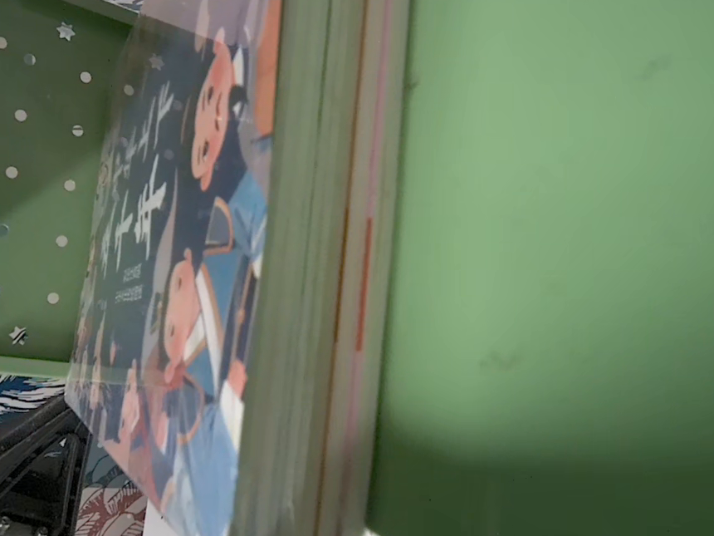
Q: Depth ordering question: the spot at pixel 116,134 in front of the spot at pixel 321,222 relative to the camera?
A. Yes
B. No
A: B
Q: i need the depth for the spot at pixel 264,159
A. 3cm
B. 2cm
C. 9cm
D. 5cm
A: C
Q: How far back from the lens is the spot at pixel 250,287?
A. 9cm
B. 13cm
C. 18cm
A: A
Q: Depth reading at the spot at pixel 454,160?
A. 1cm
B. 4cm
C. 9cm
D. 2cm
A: C
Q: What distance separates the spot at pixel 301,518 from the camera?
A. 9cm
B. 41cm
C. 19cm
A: A
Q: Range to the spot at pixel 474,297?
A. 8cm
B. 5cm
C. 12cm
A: A
